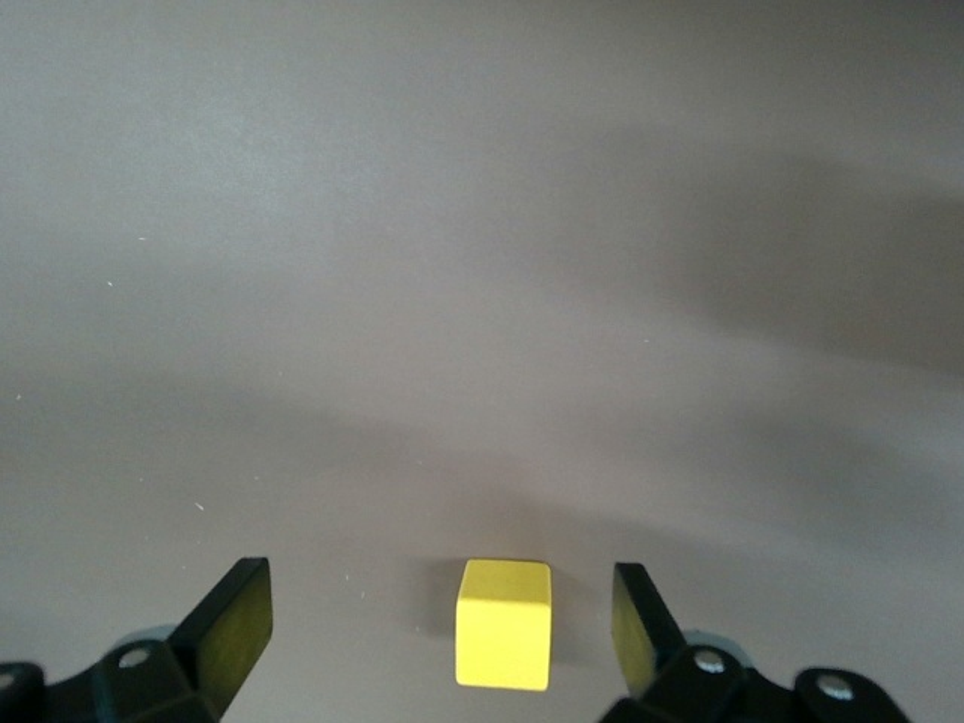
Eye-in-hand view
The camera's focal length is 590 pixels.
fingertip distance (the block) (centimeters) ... 16
